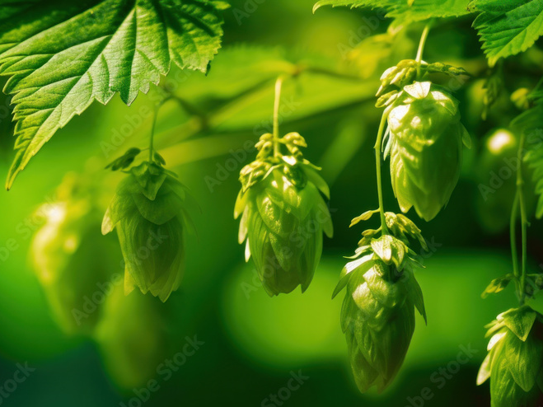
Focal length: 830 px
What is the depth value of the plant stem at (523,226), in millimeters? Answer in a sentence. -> Its depth is about 234 mm.
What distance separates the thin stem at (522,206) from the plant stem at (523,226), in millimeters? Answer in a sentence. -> The distance is about 7 mm.
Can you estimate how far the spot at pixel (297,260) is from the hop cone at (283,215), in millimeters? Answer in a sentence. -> I get 13 mm.
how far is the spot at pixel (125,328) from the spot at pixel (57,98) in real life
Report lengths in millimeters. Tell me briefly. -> roughly 129 mm
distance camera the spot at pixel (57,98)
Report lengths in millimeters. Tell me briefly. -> 209 mm, roughly.
